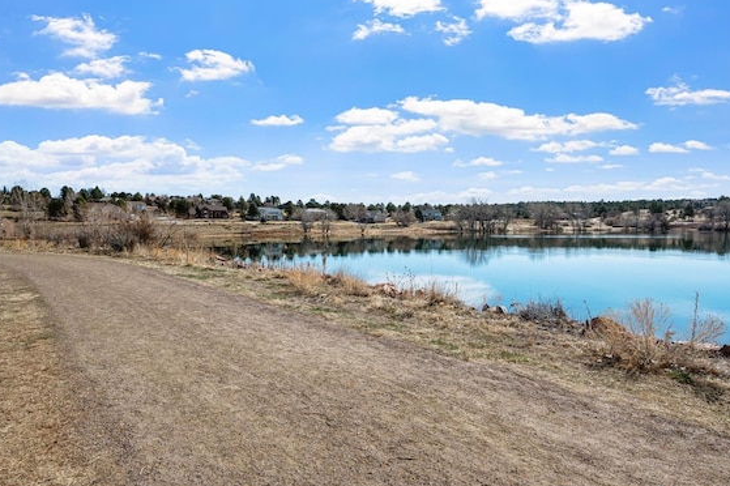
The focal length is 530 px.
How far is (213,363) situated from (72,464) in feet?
8.67

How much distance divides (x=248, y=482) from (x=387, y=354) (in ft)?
12.2

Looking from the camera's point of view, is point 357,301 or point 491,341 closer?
point 491,341

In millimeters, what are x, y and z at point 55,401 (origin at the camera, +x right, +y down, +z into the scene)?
(-3019, 1550, 5083)

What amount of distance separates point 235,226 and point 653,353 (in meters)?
70.6

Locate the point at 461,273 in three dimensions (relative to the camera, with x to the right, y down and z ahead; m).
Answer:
(5.53, 1.78, 30.12)

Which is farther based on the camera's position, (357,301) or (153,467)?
(357,301)

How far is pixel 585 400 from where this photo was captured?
5.55 m

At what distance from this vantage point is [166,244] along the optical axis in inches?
967

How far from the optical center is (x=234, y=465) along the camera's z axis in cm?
389

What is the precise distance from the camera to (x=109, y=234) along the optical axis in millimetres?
24543

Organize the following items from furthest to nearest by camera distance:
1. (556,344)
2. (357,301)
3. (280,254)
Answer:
(280,254)
(357,301)
(556,344)

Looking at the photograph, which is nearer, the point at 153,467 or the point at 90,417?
the point at 153,467

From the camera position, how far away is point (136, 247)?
22.4 meters

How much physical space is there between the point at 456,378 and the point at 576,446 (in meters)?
1.93

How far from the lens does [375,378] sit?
609 centimetres

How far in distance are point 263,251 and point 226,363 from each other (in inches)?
1584

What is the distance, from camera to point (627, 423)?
492cm

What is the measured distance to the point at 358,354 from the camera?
7.14m

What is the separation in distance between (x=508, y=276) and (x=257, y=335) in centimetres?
2308

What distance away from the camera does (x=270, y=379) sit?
5.90 metres

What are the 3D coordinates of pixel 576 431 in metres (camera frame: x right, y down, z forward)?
(1.89, 1.69, 4.69)

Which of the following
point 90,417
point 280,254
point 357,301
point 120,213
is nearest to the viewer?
point 90,417
